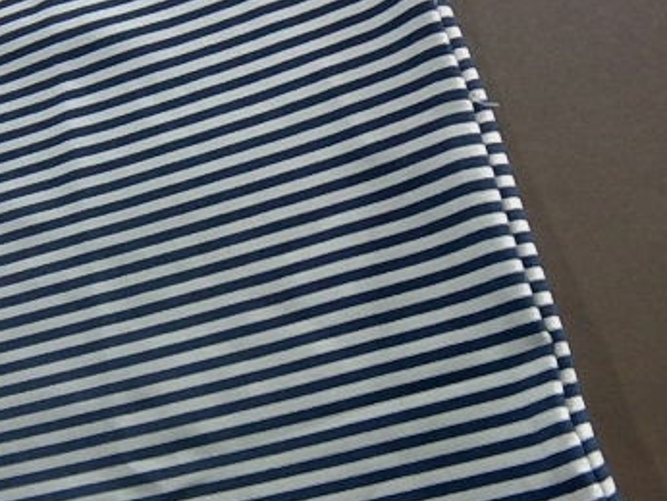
How far does the point at x=47, y=118 sit from the point at x=502, y=395?
[a] 10.1 centimeters
[b] 15.7 centimeters
[c] 6.5 centimeters
b
Please compute the straight-line distance between the point at x=106, y=446 and the point at x=639, y=394.
[a] 1.7 centimeters
[b] 13.9 centimeters
[c] 3.4 centimeters
[d] 6.9 centimeters
b
How far from the camera would you say the point at x=635, y=137 is?
[a] 12.6 centimeters
[b] 40.0 centimeters
[c] 22.5 centimeters
c
From this vantage point, how far off is the point at x=282, y=93?
[a] 16.8 centimeters
[b] 37.2 centimeters
[c] 25.0 centimeters
c
Report the depth value at the point at x=18, y=124.
[a] 52.8 centimeters
[b] 27.2 centimeters
b
i need the depth for the point at x=47, y=118
[a] 39.1 centimeters
[b] 26.9 centimeters
[c] 56.8 centimeters
[d] 18.6 centimeters
b
the depth at the point at x=502, y=395?
[a] 21.7 centimeters
[b] 11.1 centimeters
a
From the point at x=635, y=137, how far is the point at x=18, y=124?
[a] 5.4 centimeters
[b] 32.7 centimeters
[c] 9.9 centimeters
[d] 18.0 centimeters
d
